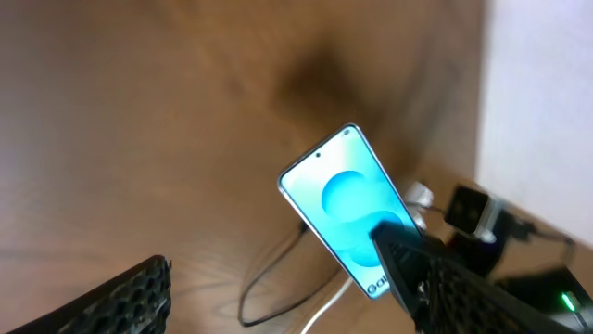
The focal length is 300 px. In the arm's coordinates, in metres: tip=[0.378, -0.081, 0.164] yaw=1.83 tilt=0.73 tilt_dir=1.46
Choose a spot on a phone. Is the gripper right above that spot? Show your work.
Phone: pixel (336, 186)
Spot straight below the gripper: (129, 87)
Offset right in the image ≈ 0.091 m
Offset up in the image ≈ -0.063 m
Image right, in the arm's axes = (cos(yaw), sin(yaw)) = (cos(1.83), sin(1.83)) = (-0.256, 0.967)
Image up, in the arm's axes = (-sin(yaw), cos(yaw)) = (-0.967, -0.256)
Move = offset right · image right + offset up · image up = 0.091 · (-0.256, 0.967) + (-0.063) · (-0.967, -0.256) = (0.038, 0.104) m
Goal = tip + move = (0.378, -0.081) + (0.038, 0.104) = (0.416, 0.023) m
Length of the move = √(0.038² + 0.104²) = 0.111 m
Lined up (within 0.02 m)? 0.111 ≥ 0.02, so no
